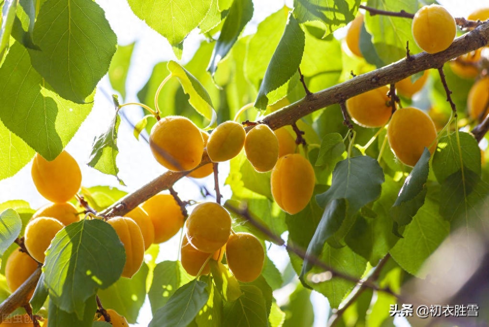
Q: Test: the green leaf at (82, 263) width greater than 1 inch? Write 1 for yes and 0 for no.
A: 1
Q: What's the real length of the yellow apricot at (129, 243), longest dimension, in inches?
A: 1.7 inches
Q: What's the camera's distance to the yellow apricot at (129, 243), in inches?
A: 23.9 inches
Q: Work out how far the yellow apricot at (129, 243) is from the green leaf at (82, 263). Give it in inches.
A: 2.0 inches
